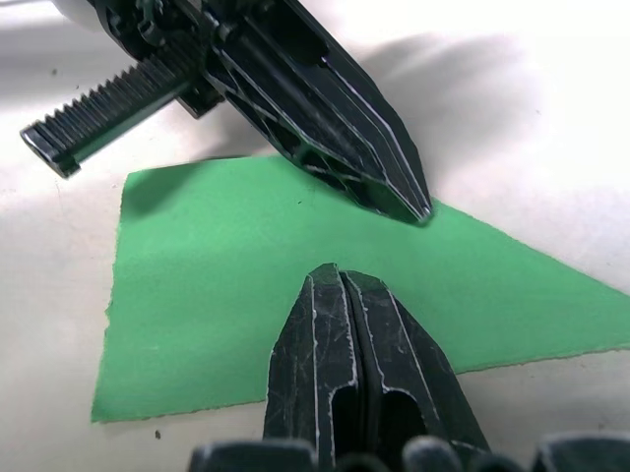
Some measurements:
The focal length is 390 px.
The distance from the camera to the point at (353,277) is 3.4 inches.
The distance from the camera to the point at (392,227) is 4.7 inches.
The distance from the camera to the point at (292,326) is 2.9 inches.
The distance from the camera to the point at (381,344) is 2.6 inches.
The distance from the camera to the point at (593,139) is 5.4 inches.
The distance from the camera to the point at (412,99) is 6.1 inches.
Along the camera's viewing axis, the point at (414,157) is 4.4 inches out.
